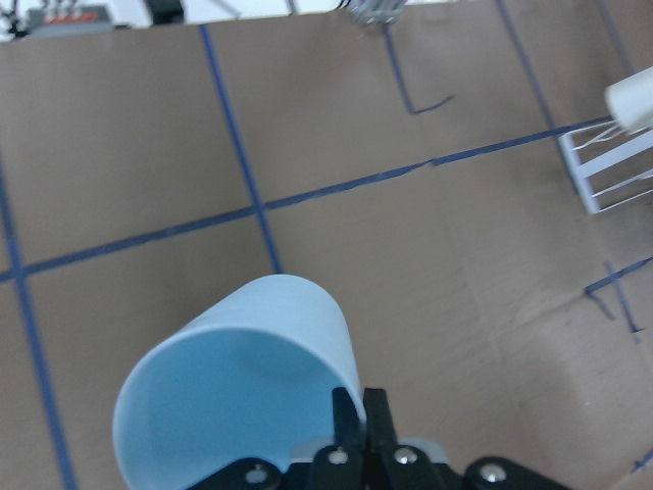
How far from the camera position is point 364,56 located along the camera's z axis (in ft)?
1.97

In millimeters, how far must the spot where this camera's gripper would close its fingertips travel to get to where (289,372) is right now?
61

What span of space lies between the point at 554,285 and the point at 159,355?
1.904ft

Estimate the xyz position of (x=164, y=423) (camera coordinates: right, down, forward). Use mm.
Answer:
(-57, 62, 165)

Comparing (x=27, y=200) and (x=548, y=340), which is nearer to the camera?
(x=27, y=200)

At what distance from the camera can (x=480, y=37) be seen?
2.177ft

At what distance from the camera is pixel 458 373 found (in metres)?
0.55

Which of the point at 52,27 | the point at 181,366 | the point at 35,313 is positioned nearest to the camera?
the point at 181,366

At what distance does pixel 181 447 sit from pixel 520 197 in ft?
1.88

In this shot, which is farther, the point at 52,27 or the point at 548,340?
the point at 548,340

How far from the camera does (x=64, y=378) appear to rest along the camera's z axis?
43.2 cm

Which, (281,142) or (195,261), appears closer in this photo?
(195,261)

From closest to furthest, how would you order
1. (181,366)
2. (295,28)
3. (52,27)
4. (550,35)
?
(181,366) < (52,27) < (295,28) < (550,35)

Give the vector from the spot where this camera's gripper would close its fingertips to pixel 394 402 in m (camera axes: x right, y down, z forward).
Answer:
(0.059, 0.114, 0.361)

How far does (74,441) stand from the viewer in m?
0.42

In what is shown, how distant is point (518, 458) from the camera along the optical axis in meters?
0.55

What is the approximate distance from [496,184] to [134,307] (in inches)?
18.23

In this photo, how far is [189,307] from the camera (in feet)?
1.56

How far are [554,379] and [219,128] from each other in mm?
504

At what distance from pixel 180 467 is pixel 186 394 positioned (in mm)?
25

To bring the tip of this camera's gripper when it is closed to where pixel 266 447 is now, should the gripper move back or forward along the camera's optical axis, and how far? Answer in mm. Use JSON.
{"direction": "forward", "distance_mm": 22}

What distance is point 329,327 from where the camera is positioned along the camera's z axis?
16.9 centimetres

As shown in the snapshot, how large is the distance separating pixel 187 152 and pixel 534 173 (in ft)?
1.49

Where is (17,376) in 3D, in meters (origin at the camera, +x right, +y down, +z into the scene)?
(-0.278, 0.115, 0.421)

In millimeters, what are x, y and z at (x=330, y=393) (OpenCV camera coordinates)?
(0, 61, 197)

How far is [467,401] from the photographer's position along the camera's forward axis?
0.55m

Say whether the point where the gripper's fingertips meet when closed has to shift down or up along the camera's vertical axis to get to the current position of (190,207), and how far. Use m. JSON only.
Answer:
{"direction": "up", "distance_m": 0.099}
